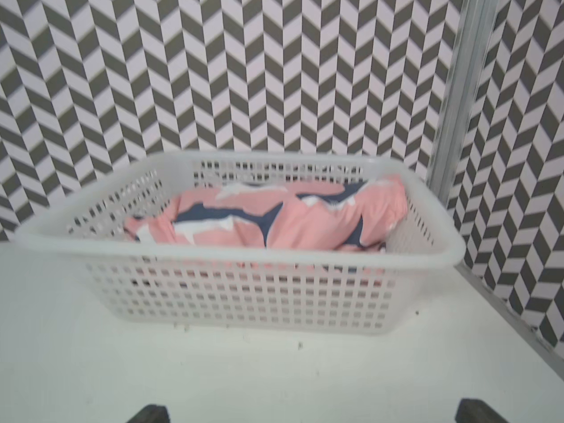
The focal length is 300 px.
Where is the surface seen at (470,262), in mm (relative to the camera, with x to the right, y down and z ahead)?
(281, 73, 453)

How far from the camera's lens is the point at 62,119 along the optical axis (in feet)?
1.332

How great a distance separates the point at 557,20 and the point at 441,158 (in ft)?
0.640

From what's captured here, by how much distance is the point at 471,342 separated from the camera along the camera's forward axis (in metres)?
0.279

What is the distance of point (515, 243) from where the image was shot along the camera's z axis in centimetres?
37.3

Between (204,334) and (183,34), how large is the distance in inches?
13.34

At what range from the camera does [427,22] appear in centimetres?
41.9

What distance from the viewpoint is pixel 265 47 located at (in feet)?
1.339

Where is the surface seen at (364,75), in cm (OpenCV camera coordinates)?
(11.4, -17.6, 43.7)

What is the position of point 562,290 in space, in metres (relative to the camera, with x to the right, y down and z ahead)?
(0.289, 0.077, 0.312)

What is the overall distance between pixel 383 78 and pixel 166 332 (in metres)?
0.413

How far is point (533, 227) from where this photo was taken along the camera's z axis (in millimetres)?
347

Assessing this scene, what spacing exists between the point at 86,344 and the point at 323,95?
398 mm

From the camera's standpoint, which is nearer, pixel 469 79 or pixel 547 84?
pixel 547 84

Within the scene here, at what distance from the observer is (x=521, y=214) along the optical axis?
1.198ft

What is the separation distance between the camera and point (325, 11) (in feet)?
1.315

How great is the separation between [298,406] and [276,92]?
14.27 inches

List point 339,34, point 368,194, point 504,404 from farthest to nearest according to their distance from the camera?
point 339,34 → point 368,194 → point 504,404

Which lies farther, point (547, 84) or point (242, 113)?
point (242, 113)

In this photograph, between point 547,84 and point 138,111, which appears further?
point 138,111

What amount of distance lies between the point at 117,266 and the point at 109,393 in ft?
0.294

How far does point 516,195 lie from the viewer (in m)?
0.372

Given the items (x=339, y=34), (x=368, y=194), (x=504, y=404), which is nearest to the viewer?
(x=504, y=404)
